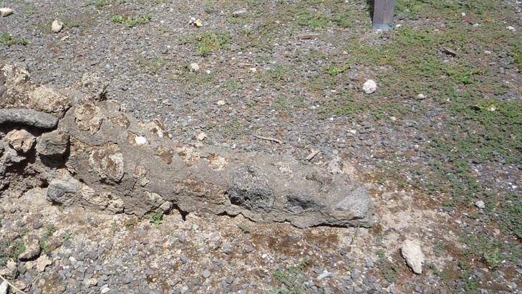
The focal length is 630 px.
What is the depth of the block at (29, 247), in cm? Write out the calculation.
Edges: (29, 235), (29, 261)
Real span ~ 9.0 cm
Span in the image = 261 - 235 = 26 px
Distance = focal length * real span / span in the image = 630 * 9.0 / 26 = 218.1 cm
